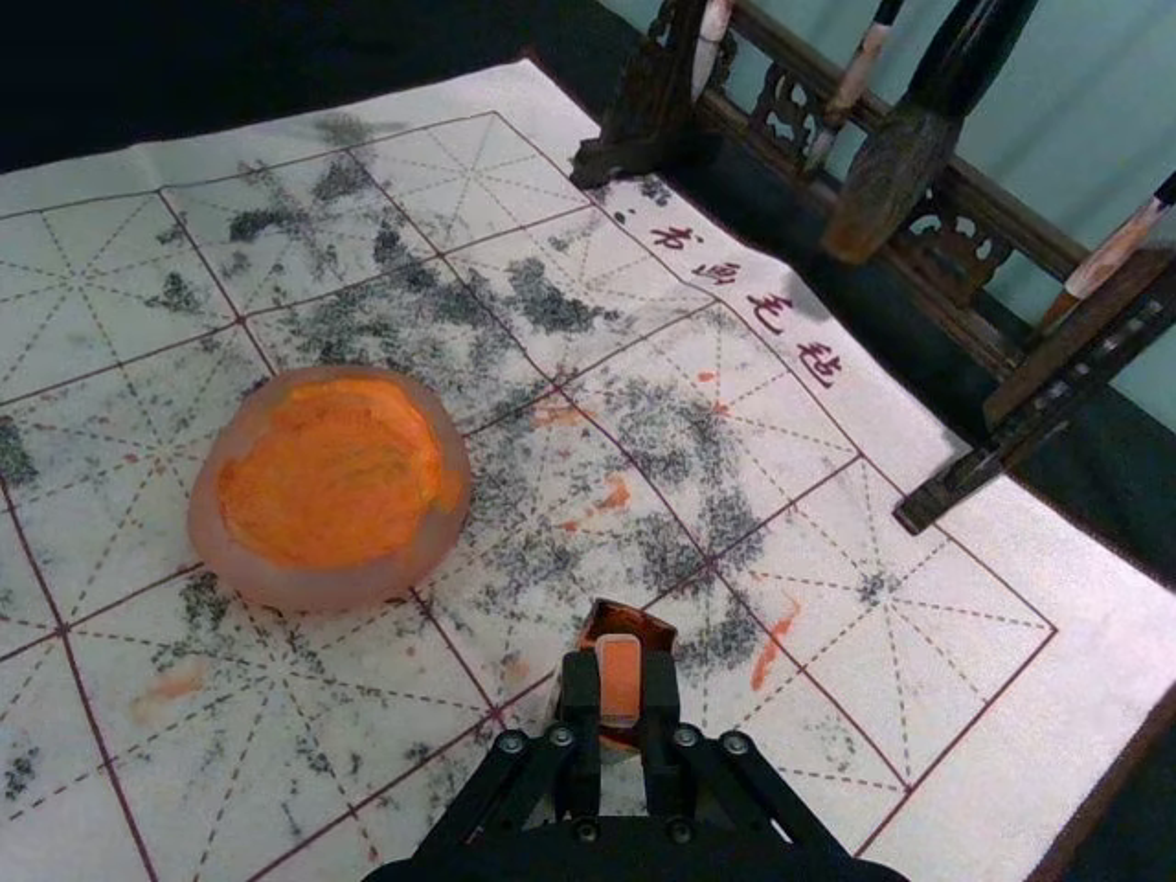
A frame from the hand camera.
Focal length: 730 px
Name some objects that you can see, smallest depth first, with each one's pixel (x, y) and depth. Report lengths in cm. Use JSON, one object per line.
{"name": "calligraphy brush", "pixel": [1129, 237], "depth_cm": 22.9}
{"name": "round orange ink dish", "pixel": [333, 487], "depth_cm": 25.5}
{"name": "calligraphy brush", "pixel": [890, 173], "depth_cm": 27.1}
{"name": "calligraphy brush", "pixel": [853, 83], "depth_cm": 28.9}
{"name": "dark wooden brush stand", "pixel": [952, 245], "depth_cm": 29.2}
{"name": "white calligraphy practice cloth", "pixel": [655, 410], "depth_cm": 30.9}
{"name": "calligraphy brush", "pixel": [701, 74], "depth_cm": 35.4}

